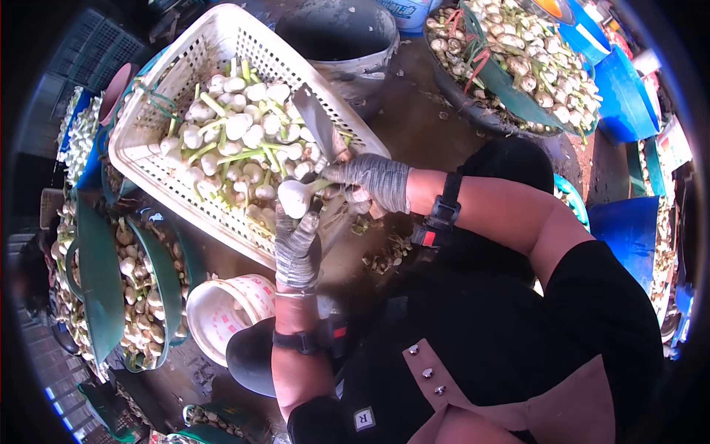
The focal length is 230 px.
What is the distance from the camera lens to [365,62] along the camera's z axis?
0.365 meters

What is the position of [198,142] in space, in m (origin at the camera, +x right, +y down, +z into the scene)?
(-0.341, -0.194, 0.382)

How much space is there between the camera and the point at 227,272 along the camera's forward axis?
0.772 meters

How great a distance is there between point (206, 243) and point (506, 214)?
0.960m

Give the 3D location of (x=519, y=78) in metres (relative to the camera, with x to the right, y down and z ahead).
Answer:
(0.352, -0.328, 0.307)

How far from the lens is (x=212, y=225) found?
0.352 m

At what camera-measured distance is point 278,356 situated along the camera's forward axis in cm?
29.3

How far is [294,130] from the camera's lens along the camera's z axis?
1.610ft

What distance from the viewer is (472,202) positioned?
0.879ft

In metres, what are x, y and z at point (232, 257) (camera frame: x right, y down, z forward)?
(-0.485, 0.104, 0.809)

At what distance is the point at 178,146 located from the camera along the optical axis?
0.363 metres

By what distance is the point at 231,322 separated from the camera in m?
0.700

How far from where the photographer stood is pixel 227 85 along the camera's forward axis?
40.4 centimetres
